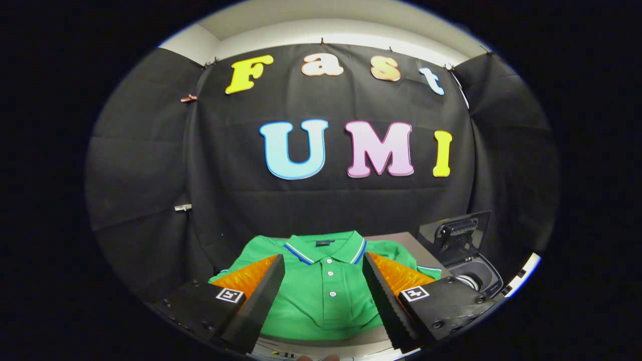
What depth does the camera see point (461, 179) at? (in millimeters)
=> Around 790 millimeters.
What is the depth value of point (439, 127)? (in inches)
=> Maybe 29.3 inches.
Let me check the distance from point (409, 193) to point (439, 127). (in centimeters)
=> Straight line: 51.4 centimeters.
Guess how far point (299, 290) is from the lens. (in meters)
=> Roughly 0.187 meters.
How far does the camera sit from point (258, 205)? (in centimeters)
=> Around 79.1 centimeters.
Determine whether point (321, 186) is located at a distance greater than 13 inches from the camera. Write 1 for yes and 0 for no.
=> 1
